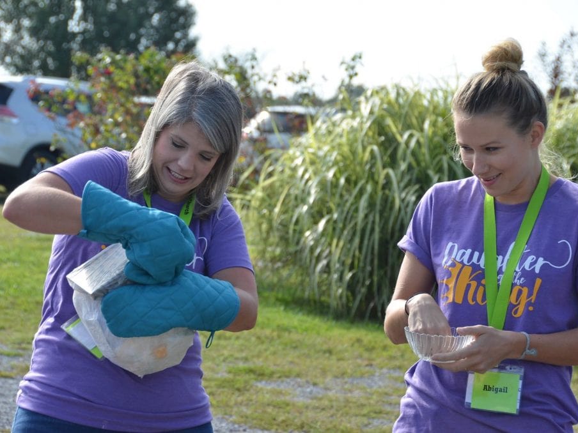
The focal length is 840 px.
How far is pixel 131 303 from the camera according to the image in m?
1.91

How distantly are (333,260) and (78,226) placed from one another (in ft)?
14.2

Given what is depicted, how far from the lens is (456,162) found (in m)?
6.31

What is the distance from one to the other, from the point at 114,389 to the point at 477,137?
3.66 feet

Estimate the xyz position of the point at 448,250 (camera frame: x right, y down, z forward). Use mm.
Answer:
(423, 91, 2227)

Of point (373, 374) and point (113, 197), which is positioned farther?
point (373, 374)

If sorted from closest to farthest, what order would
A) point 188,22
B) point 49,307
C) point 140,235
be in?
1. point 140,235
2. point 49,307
3. point 188,22

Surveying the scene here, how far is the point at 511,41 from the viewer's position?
233 cm

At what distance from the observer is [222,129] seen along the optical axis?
2260mm

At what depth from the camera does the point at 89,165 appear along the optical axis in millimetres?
2157

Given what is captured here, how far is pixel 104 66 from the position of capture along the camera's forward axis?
941cm

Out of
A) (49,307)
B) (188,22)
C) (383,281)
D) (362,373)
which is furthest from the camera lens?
(188,22)

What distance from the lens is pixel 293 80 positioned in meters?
9.05

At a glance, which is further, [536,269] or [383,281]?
[383,281]

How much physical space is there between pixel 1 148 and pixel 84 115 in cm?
328

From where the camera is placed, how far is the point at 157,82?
9.12 meters

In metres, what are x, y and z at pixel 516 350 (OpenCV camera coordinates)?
(0.55, 0.33, 2.03)

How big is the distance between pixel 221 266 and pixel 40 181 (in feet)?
1.76

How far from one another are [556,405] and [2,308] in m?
5.07

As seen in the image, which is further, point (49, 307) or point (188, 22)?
point (188, 22)

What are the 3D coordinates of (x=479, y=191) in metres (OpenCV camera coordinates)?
(0.51, -0.07, 2.27)

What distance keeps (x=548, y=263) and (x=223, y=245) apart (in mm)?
860

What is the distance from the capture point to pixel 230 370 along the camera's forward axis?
5105 millimetres
